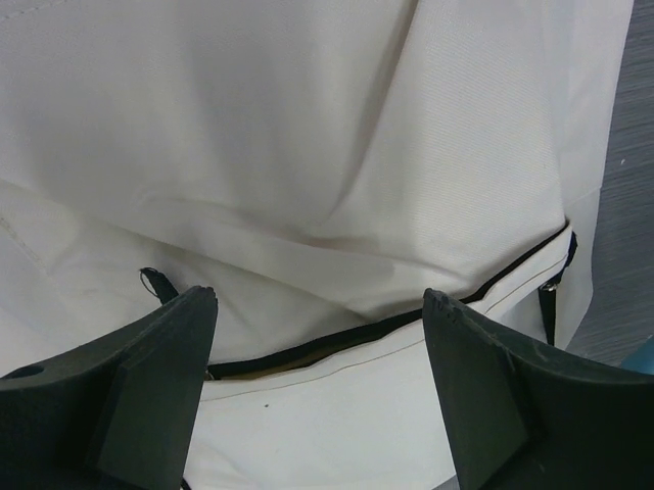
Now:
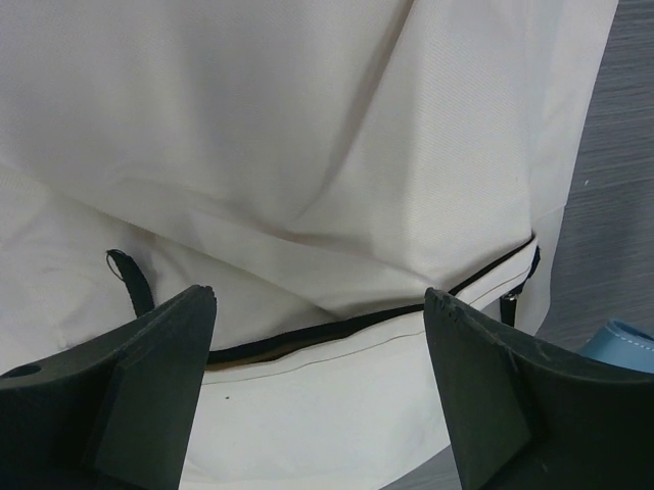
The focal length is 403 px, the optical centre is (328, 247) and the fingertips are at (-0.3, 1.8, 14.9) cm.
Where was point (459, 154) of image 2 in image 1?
[480, 145]
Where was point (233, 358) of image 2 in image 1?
[268, 367]
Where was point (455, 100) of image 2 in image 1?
[470, 90]
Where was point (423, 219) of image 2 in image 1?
[448, 215]
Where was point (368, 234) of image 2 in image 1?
[392, 234]
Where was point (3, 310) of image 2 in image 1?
[51, 331]
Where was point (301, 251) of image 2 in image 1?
[327, 256]
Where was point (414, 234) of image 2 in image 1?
[440, 230]
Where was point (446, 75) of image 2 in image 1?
[458, 65]
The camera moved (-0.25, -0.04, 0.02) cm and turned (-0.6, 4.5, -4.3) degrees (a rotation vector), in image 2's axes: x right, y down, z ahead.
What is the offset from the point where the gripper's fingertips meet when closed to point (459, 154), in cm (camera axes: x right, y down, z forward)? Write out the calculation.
Same point in image 1: (480, 145)
Lens distortion: small
With the camera's turn undone = (480, 145) rotated by (0.6, -4.5, 4.3) degrees = (452, 154)
Shift in x = 452 - 459 = -7 px, too small to triangulate
Depth: about 16.5 cm
Right of the camera = (x - centre x) * depth / focal length = (459 - 328) * 16.5 / 403 = 5.4 cm
Down from the camera = (y - centre y) * depth / focal length = (154 - 247) * 16.5 / 403 = -3.8 cm
From the fingertips = (right, down, depth) - fingertips = (5.4, -3.8, 16.5) - (-0.3, 1.8, 14.9) = (5.7, -5.6, 1.6) cm
If I closed now, would that point be between the fingertips? no
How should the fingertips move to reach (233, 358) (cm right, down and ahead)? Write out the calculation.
Same point in image 1: (268, 367)
Lens distortion: small
With the camera's turn undone = (268, 367) rotated by (0.6, -4.5, 4.3) degrees = (227, 358)
Shift in x = 227 - 233 = -6 px, too small to triangulate
Depth: about 18.7 cm
Right of the camera = (x - centre x) * depth / focal length = (233 - 328) * 18.7 / 403 = -4.4 cm
Down from the camera = (y - centre y) * depth / focal length = (358 - 247) * 18.7 / 403 = 5.2 cm
From the fingertips = (right, down, depth) - fingertips = (-4.4, 5.2, 18.7) - (-0.3, 1.8, 14.9) = (-4.1, 3.4, 3.8) cm
If I closed now, would that point be between the fingertips? no
